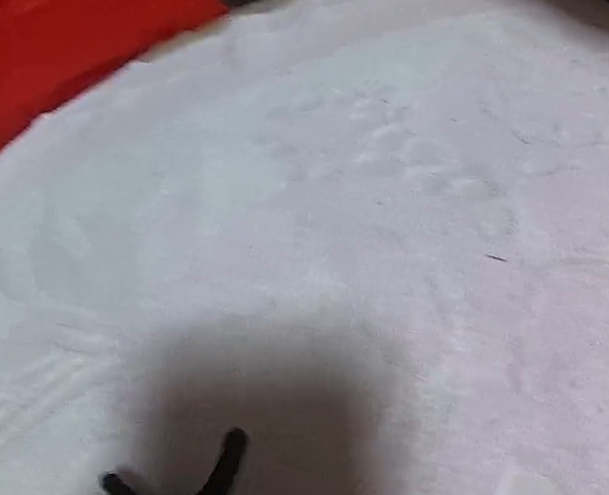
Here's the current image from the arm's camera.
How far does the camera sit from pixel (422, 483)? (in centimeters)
13.2
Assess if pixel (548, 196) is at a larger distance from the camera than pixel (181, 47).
No
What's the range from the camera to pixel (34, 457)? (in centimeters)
17.0
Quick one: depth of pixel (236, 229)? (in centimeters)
22.7
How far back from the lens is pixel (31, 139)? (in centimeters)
43.7
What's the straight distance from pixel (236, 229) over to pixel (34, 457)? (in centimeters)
13.4
